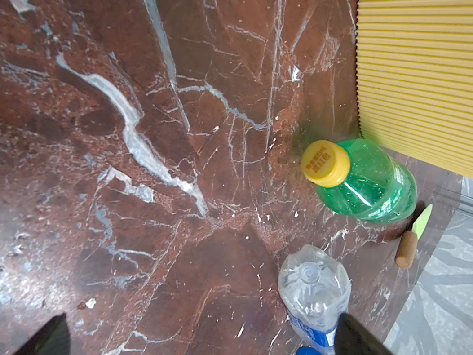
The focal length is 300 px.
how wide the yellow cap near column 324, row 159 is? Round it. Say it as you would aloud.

Three centimetres.

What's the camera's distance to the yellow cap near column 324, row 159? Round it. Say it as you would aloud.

Twenty-one centimetres.

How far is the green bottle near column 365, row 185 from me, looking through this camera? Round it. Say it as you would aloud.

Twenty-three centimetres.

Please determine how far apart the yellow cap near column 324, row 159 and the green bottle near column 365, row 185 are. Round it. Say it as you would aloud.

Five centimetres.

